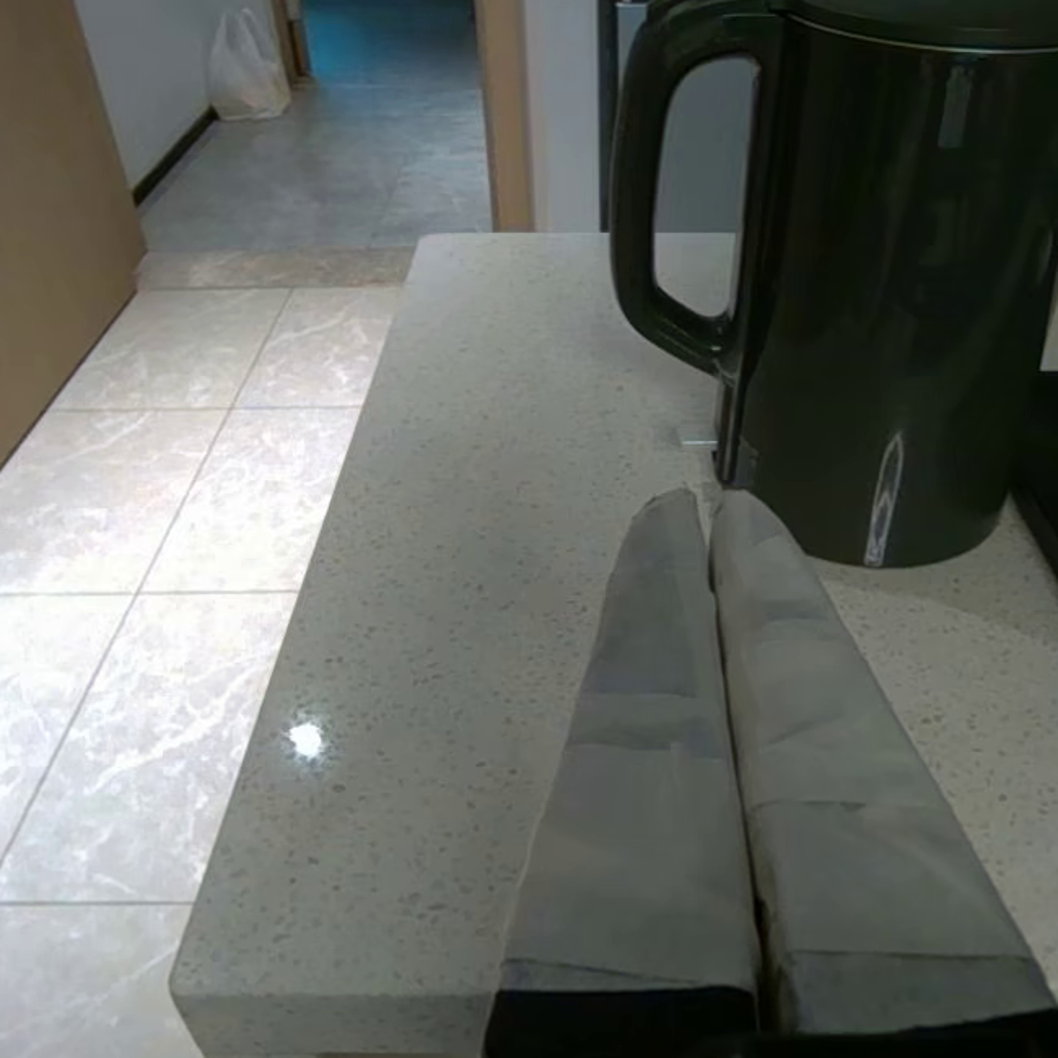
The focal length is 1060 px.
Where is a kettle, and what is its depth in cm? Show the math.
Pixel: (899, 280)
Endpoints: (612, 154), (1056, 301)
Size in pixels = sqrt((1056 - 612)^2 + (301 - 154)^2) = 468 px
Physical size ≈ 18.6 cm
Depth = focal length * physical size / size in pixels = 1060 * 18.6 / 468 = 42.1 cm
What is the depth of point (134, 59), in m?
3.324
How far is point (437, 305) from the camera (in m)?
0.694
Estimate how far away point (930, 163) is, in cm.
36.9
